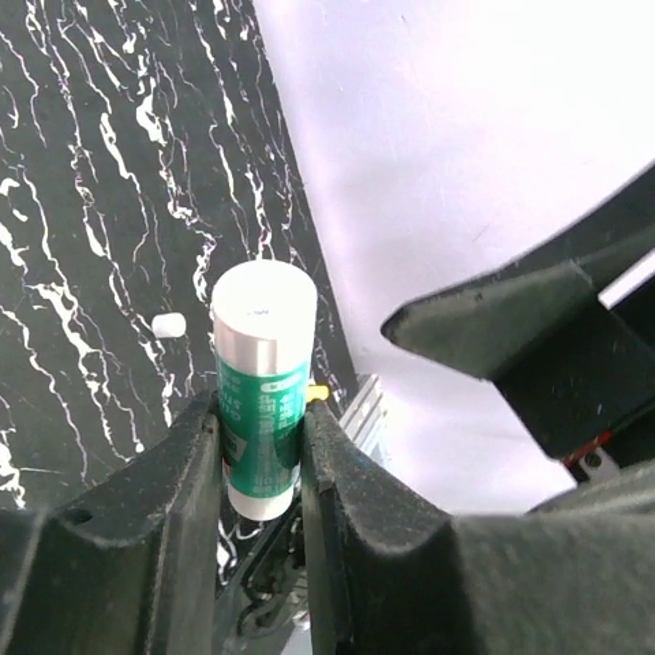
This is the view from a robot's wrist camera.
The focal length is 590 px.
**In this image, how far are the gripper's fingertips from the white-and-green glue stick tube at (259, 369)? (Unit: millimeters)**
41

